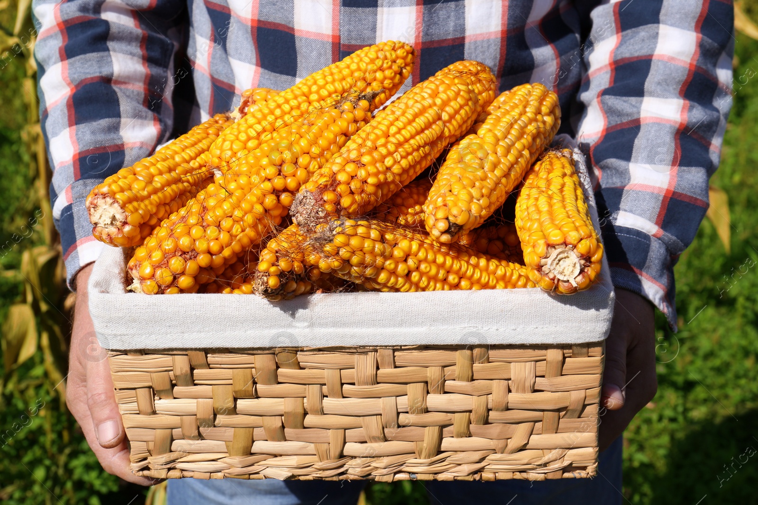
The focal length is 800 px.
The depth gap between the white fabric liner at (343, 314) and the farther shirt cuff at (641, 266) is one hundred twenty-eight millimetres.
The wicker basket at (362, 410) and the spot at pixel (562, 247) sit about one hundred seventy-one millimetres from each other.
The distance from the camera to the wicker basket at (362, 410) comes out to five hundred thirty-six millimetres.
The distance from the camera to the corn cob at (387, 260) is five hundred seventeen millimetres.
The camera depth at the spot at pixel (308, 250) is five hundred nine millimetres.
